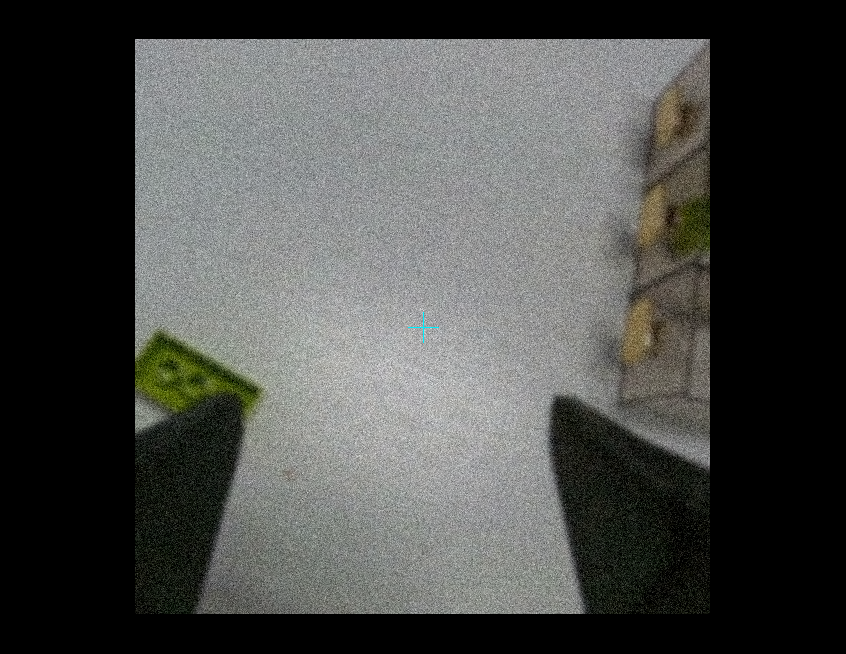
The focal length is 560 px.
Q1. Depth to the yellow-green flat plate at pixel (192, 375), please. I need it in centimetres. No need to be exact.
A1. Around 29 cm.

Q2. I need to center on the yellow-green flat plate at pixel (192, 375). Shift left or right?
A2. Left.

